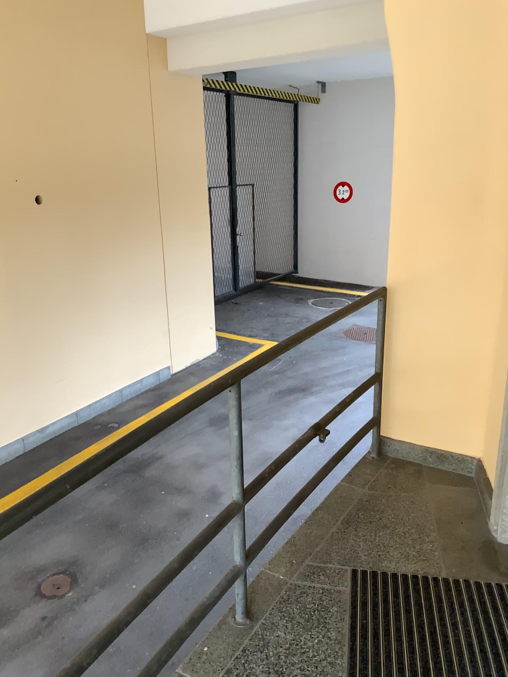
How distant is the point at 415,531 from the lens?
2.43m

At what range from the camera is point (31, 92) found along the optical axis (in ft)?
15.1

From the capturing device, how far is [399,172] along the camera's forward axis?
2699 mm

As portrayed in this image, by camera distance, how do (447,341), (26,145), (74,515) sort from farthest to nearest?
1. (26,145)
2. (74,515)
3. (447,341)

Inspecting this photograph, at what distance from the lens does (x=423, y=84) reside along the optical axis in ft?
8.31

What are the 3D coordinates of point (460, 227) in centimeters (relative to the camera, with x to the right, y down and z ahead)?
(96, -48, 262)

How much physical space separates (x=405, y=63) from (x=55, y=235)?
11.3 ft

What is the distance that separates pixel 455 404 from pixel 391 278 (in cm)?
72

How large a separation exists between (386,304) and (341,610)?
1.45 m

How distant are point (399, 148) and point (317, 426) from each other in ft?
4.48

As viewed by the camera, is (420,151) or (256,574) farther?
(420,151)

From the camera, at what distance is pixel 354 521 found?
251 cm

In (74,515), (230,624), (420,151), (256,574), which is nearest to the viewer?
(230,624)

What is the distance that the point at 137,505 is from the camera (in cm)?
414

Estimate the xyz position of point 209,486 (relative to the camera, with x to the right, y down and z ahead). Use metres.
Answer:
(-0.35, 1.23, 4.44)

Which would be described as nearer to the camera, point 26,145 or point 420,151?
point 420,151

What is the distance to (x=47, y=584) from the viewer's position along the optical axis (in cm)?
341

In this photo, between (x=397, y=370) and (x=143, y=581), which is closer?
(x=397, y=370)

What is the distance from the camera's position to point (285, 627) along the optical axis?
1.94 m

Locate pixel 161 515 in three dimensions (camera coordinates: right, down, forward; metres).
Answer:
(-0.66, 1.33, 4.04)

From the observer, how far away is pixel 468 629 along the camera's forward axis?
1918mm

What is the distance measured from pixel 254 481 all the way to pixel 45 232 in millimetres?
3834

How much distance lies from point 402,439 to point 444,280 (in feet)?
2.95
